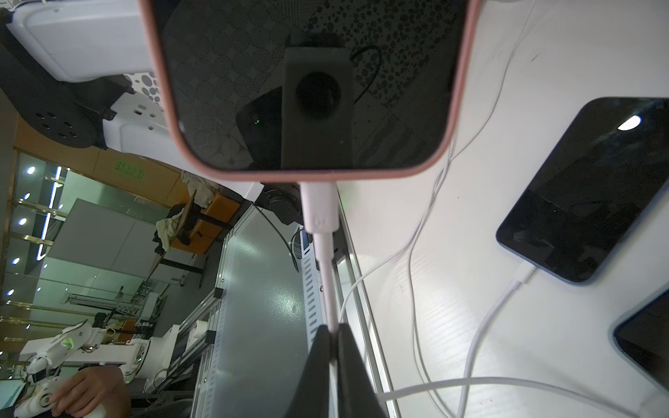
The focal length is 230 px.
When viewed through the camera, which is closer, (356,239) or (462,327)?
(462,327)

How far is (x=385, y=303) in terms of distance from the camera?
0.298 m

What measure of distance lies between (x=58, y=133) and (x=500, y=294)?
1.572 ft

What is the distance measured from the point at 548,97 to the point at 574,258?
164 mm

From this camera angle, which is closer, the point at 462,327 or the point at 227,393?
the point at 462,327

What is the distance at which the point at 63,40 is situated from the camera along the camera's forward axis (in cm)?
21.1

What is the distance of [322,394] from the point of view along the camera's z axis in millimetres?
63

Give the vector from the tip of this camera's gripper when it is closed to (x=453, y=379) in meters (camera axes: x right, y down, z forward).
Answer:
(0.111, 0.099, 0.119)

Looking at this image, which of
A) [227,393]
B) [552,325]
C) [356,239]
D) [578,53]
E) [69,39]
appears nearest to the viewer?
[552,325]

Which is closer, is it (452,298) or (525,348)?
(525,348)

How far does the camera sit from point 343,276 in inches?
14.58

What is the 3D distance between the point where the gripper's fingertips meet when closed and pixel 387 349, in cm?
21.5

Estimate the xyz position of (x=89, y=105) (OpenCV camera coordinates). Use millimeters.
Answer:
(-263, -100, 254)

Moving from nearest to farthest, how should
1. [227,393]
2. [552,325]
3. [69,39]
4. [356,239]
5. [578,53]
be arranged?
[552,325]
[69,39]
[578,53]
[356,239]
[227,393]

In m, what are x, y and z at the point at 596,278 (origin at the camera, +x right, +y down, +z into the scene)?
(0.197, 0.051, 0.173)

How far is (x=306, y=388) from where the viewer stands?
6.4 centimetres

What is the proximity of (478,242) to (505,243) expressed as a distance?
0.026m

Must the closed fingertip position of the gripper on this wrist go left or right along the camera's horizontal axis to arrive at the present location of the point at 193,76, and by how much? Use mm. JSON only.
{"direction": "left", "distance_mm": 32}

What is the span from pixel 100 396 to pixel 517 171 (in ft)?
2.797

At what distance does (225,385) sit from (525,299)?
57.8cm

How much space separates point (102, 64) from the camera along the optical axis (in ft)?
0.756

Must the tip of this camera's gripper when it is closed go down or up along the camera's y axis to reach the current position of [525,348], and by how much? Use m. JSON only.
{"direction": "down", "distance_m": 0.056}

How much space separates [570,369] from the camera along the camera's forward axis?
0.166m

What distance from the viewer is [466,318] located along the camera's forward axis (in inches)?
8.87

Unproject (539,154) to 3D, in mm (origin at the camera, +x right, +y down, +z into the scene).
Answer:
(208, -46, 233)

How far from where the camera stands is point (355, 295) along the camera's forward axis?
0.337 m

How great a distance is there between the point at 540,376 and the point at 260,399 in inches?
16.04
